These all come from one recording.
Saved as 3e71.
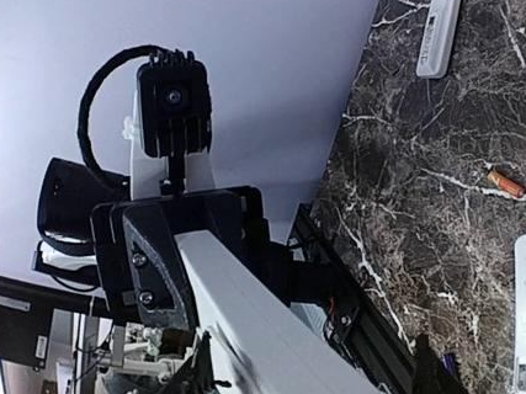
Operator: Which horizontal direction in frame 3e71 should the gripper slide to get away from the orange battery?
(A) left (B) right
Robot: (A) left
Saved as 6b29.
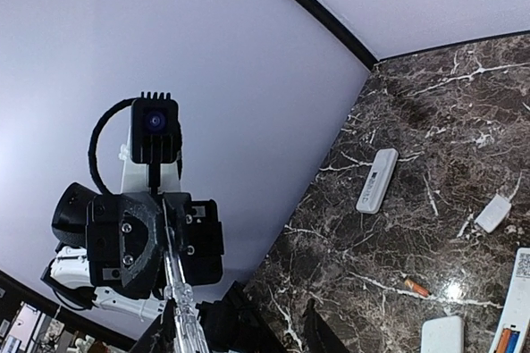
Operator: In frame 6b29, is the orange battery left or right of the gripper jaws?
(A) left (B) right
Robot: (B) right
